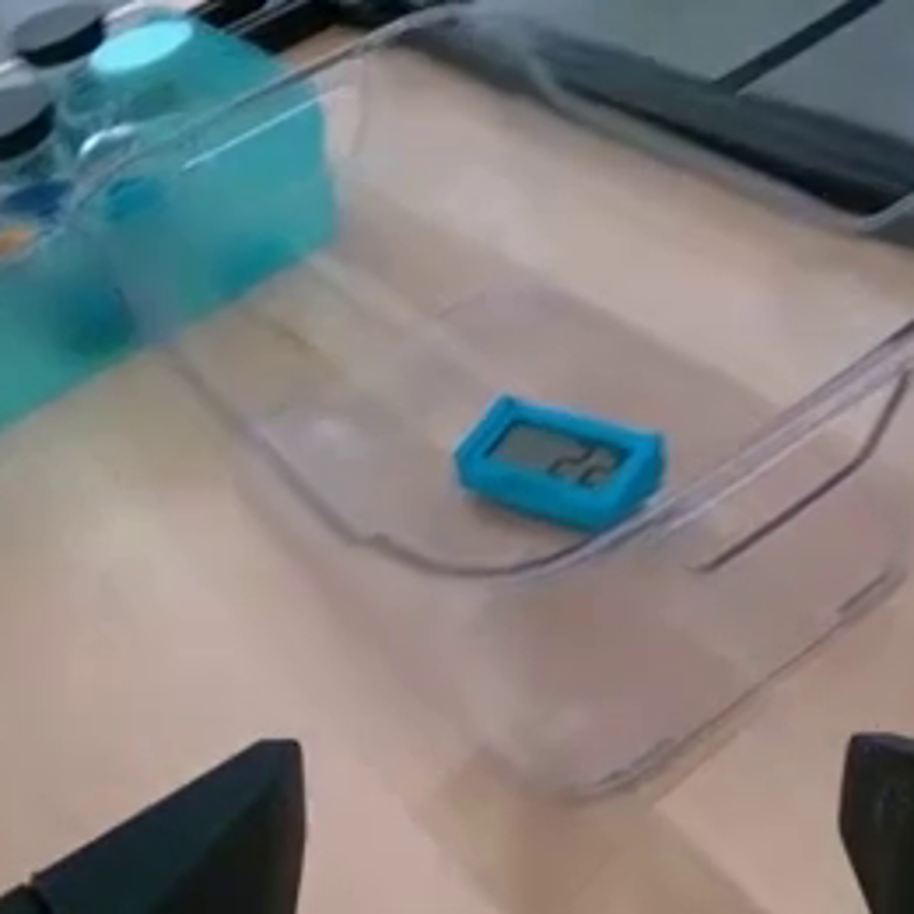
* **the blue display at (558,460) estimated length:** 69 mm
